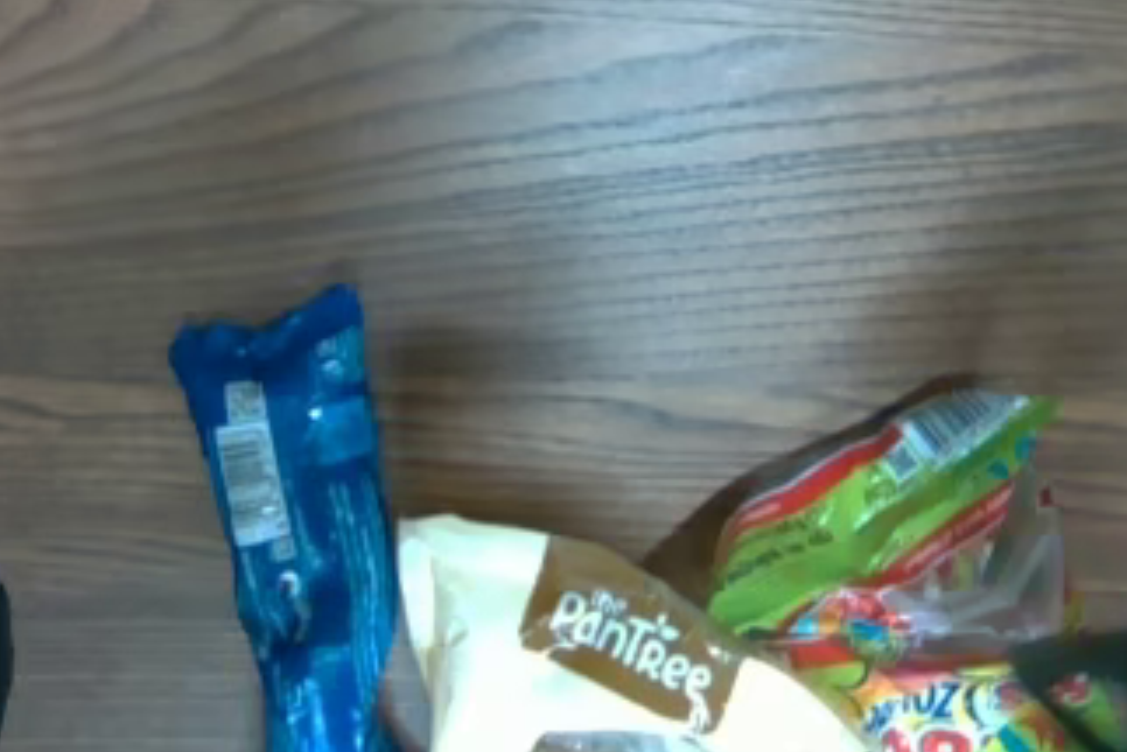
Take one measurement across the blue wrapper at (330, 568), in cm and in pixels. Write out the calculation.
Real span ~ 4.7 cm
Endpoints: (236, 581), (392, 561)
Apparent span = sqrt((392 - 236)**2 + (581 - 561)**2) = 157 px
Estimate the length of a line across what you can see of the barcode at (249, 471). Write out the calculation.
Real span ~ 5.0 cm
Endpoints: (231, 383), (264, 544)
Apparent span = sqrt((264 - 231)**2 + (544 - 383)**2) = 164 px
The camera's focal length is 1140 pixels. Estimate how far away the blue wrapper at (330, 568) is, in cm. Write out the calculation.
Distance from the camera = focal length * real span / apparent span = 1140 * 4.7 / 157 = 34.1 cm
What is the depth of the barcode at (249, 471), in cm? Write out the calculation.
Distance from the camera = focal length * real span / apparent span = 1140 * 5.0 / 164 = 34.8 cm
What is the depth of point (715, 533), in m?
0.393
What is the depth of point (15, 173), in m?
0.356
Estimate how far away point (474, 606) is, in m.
0.345
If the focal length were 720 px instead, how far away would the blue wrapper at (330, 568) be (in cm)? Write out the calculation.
Distance from the camera = focal length * real span / apparent span = 720 * 4.7 / 157 = 21.6 cm
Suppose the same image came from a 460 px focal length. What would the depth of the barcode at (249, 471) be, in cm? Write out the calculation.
Distance from the camera = focal length * real span / apparent span = 460 * 5.0 / 164 = 14.0 cm
